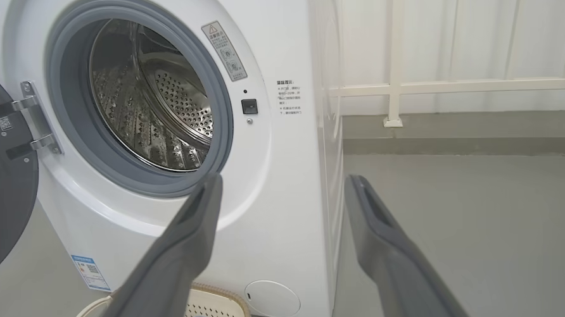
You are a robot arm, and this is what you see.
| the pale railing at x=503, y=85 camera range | 108.1 cm |
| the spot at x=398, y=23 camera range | 103.8 cm |
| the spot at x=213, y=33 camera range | 39.3 cm |
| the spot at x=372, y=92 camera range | 117.6 cm |
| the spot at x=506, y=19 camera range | 101.0 cm |
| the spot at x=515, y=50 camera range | 101.8 cm |
